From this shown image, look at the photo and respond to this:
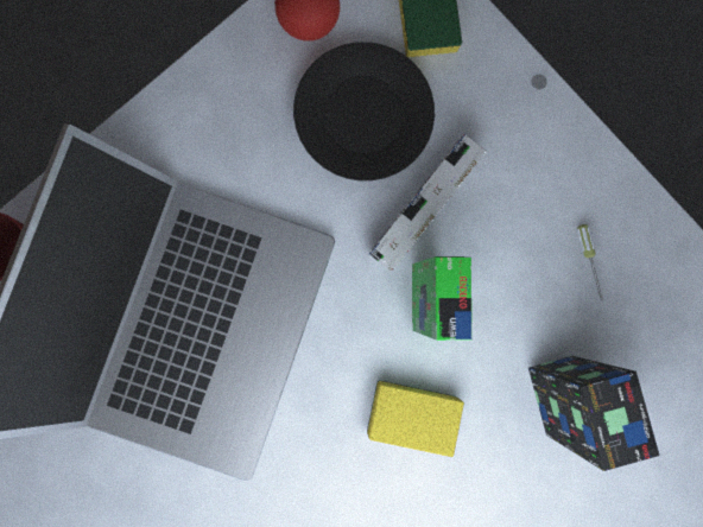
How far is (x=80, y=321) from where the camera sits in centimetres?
70.0

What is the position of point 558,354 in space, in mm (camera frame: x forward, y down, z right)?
(818, 120, 274)

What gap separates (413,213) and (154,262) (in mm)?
335

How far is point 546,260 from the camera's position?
2.701ft

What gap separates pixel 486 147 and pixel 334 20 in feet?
0.851

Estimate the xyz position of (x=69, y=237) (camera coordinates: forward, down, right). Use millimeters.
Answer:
(645, -27, -297)

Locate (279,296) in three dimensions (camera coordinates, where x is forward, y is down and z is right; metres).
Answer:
(0.791, 0.042, -0.092)

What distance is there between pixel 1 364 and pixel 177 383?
0.707ft

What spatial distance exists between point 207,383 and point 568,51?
1.404 meters

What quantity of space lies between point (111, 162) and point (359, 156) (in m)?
0.310

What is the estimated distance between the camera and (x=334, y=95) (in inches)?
32.09

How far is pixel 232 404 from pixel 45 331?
240 mm

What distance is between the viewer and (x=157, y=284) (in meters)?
0.782

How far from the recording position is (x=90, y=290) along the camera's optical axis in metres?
0.701

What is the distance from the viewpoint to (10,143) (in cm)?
159.7

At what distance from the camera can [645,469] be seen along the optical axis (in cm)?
81.6

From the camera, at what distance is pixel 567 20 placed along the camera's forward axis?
5.548 ft

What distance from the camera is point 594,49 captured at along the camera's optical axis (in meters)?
1.691
